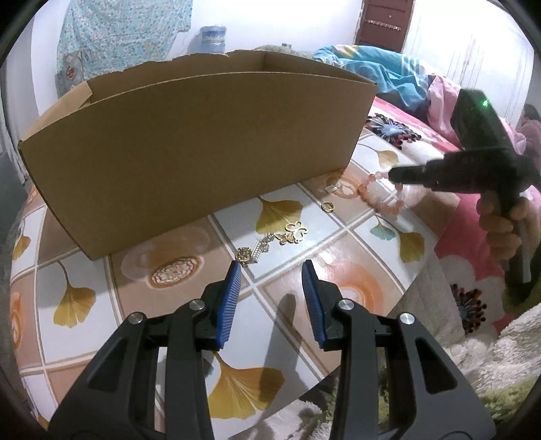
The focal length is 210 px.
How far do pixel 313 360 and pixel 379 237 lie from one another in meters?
0.127

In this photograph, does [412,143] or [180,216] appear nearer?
[180,216]

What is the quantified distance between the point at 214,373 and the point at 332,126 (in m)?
0.217

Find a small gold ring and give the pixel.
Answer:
[328,206]

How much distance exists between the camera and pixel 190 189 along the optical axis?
140 millimetres

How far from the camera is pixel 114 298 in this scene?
0.109 meters

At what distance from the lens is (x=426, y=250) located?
17.5 cm

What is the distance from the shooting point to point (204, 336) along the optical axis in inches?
2.53

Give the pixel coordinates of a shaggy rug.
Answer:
(500, 372)

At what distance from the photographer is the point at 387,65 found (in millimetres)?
564

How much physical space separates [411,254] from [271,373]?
0.167 metres

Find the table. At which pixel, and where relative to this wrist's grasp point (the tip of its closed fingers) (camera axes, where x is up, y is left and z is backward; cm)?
(358, 250), offset (0.5, -7.5, -3.6)

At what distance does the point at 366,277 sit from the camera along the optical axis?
0.492 feet

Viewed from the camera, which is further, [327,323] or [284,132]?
[284,132]

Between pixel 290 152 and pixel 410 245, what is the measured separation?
0.498ft

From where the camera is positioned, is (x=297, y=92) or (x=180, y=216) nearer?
(x=297, y=92)

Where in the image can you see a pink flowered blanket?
[453,264]

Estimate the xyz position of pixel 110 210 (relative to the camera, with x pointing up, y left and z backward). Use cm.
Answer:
(0.4, 10.8, -10.8)

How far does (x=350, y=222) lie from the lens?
188 millimetres

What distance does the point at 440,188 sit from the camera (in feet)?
0.487

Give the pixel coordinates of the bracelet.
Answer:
(377,203)

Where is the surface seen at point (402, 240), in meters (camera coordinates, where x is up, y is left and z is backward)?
(-0.025, -0.132, -0.181)

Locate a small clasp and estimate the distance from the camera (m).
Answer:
[331,188], 0.218 m
